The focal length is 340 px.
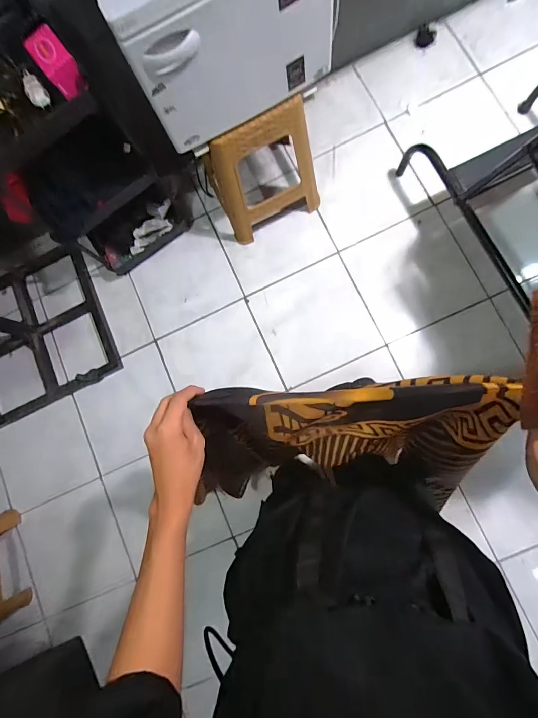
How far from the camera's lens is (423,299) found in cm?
121.3

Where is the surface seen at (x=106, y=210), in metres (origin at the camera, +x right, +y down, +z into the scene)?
(-0.531, -0.485, 1.112)

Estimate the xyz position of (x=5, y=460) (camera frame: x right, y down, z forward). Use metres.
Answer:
(-1.075, 0.414, 1.391)

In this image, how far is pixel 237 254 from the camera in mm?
1363

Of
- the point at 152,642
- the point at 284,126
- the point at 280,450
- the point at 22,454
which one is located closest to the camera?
the point at 152,642

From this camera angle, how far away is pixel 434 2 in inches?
51.03

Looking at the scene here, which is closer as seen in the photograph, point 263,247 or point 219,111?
point 219,111

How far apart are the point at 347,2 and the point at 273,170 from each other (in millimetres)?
604

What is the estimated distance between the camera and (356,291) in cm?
127.9

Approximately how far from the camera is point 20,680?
1.18m

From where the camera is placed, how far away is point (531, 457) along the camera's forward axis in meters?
0.30

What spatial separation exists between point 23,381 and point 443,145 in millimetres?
1868

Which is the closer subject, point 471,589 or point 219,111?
point 471,589

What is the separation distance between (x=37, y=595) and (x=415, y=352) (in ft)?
5.57

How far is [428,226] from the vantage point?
1276 millimetres

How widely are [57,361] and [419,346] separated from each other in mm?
1431

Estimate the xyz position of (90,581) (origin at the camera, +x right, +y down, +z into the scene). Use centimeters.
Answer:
(-68.9, 85.8, 131.3)

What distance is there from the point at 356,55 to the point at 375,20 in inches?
4.39

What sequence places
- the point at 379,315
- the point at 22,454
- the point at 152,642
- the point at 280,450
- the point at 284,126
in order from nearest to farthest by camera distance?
1. the point at 152,642
2. the point at 280,450
3. the point at 284,126
4. the point at 379,315
5. the point at 22,454

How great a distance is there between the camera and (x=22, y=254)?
1.55m

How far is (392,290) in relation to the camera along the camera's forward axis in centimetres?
124.6

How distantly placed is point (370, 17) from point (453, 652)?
1.83 metres

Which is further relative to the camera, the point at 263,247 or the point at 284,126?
the point at 263,247
